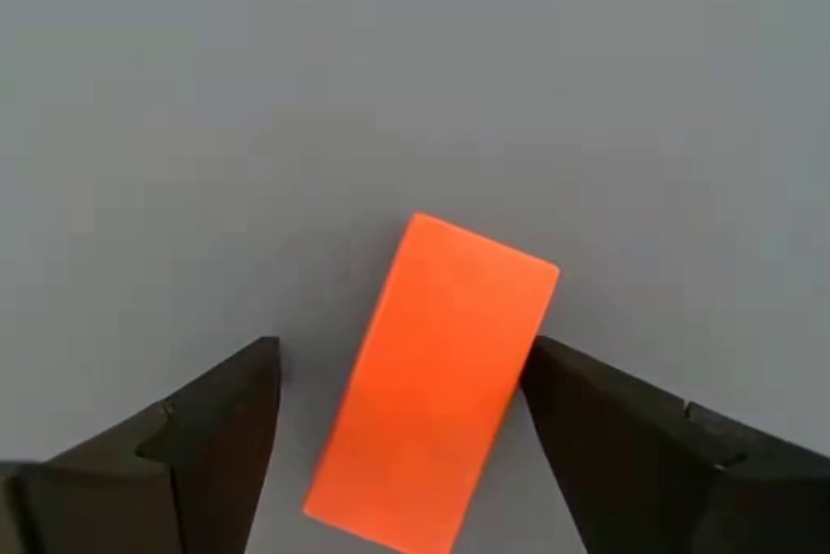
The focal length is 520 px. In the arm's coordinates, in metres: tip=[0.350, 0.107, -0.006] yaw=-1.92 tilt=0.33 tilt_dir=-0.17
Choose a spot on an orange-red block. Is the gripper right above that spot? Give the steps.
Orange-red block: pixel (434, 382)
Spot straight below the gripper: (402, 355)
Offset right in the image ≈ 0.004 m
Offset up in the image ≈ -0.001 m
Image right, in the arm's axes = (cos(yaw), sin(yaw)) = (cos(-1.92), sin(-1.92)) = (-0.342, -0.940)
Image up, in the arm's axes = (-sin(yaw), cos(yaw)) = (0.940, -0.342)
Move = offset right × image right + offset up × image up = 0.004 × (-0.342, -0.940) + (-0.001) × (0.940, -0.342) = (-0.002, -0.003) m
Goal = tip + move = (0.350, 0.107) + (-0.002, -0.003) = (0.348, 0.104) m
Length of the move = √((-0.002)² + (-0.003)²) = 0.004 m
Lined up (within 0.02 m)? 0.004 < 0.02, so yes
